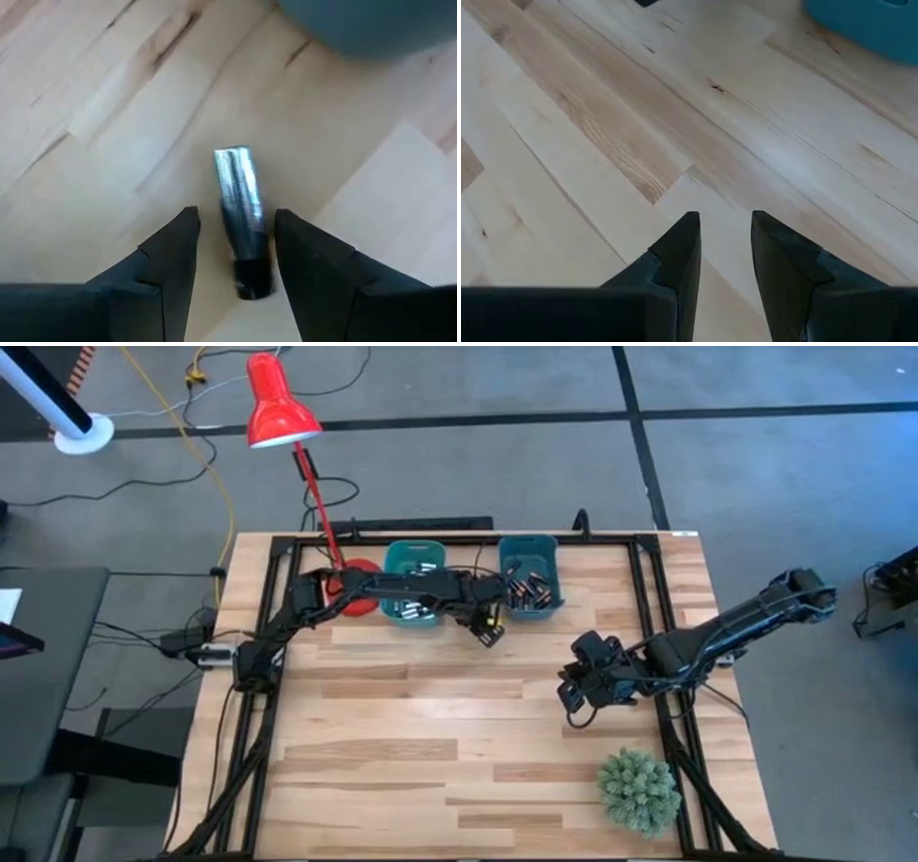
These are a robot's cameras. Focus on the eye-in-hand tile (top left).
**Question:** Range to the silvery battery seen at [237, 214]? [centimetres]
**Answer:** That's 9.4 cm.

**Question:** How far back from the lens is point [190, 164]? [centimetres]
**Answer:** I'd say 9.7 cm.

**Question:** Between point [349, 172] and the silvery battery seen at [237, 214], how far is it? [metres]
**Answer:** The distance is about 0.039 m.

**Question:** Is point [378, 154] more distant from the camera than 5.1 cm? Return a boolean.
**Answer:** true

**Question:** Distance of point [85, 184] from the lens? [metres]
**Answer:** Roughly 0.095 m.

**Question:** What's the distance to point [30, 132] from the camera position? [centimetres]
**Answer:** 9.2 cm from the camera.

